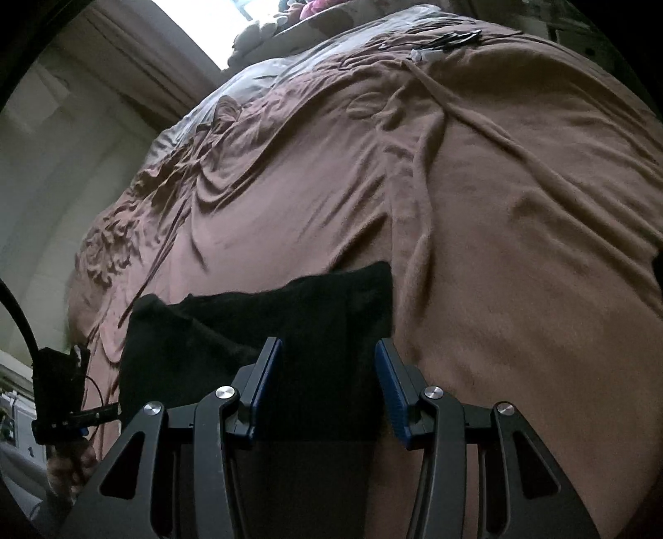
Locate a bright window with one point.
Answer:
(232, 16)

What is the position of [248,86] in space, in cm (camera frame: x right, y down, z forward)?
(-27.8, -71.4, 70.3)

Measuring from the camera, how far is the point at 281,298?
190mm

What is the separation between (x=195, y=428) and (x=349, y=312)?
0.12 meters

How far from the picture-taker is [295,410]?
0.15m

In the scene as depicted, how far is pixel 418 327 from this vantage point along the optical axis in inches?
6.36

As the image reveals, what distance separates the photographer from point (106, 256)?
63.9 cm

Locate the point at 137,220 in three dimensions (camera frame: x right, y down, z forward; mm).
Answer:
(-628, -232, 699)

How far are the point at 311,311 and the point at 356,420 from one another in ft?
0.25

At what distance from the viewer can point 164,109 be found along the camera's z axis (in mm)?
1084

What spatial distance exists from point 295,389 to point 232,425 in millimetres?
86

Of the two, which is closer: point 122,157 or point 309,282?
point 309,282

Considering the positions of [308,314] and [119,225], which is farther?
[119,225]

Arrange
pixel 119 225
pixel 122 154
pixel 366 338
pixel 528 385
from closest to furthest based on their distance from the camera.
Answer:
pixel 528 385 → pixel 366 338 → pixel 119 225 → pixel 122 154

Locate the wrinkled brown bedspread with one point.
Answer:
[497,207]

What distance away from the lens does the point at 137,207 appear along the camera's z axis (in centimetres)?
75.7

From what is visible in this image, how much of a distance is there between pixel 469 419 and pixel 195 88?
1.68 m

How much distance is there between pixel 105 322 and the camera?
1.890 ft

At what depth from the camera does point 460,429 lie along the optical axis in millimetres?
62
